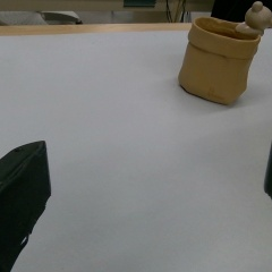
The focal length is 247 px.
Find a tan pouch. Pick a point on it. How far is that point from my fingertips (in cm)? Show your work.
Where the fingertips would meet: pixel (152, 152), depth ~ 11.4 cm
Tan pouch: pixel (216, 59), depth ~ 26.4 cm
Forward = object depth - fingertip depth = 26.4 - 11.4 = 15.0 cm
Right of the fingertips ~ 8.2 cm
Down from the fingertips ~ -9.0 cm
Distance = sqrt(forward**2 + right**2 + down**2) = sqrt(15.0**2 + 8.2**2 + (-9.0)**2) = 19.3 cm
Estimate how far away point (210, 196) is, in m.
0.196
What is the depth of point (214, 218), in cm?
18.2
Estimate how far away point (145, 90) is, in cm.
30.0
